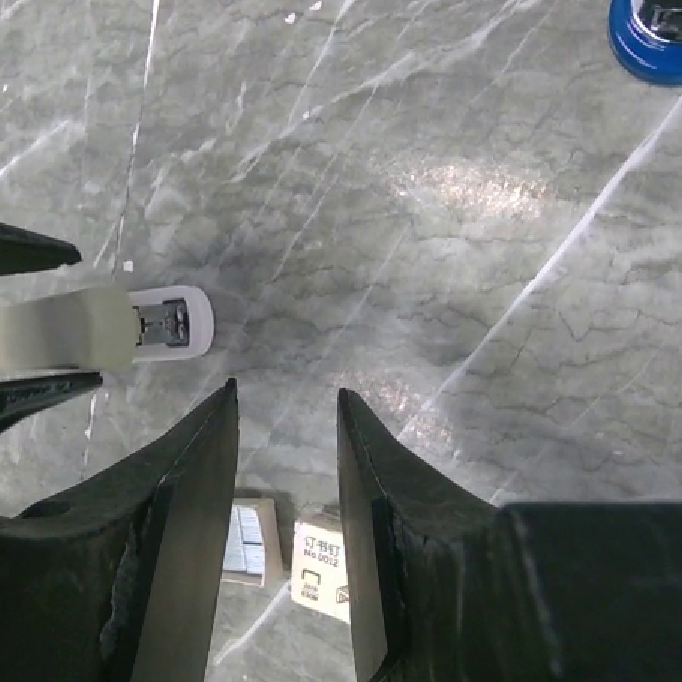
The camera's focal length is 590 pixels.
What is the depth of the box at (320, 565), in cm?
20.1
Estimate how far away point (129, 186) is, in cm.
25.8
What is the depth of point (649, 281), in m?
0.158
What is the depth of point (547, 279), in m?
0.171
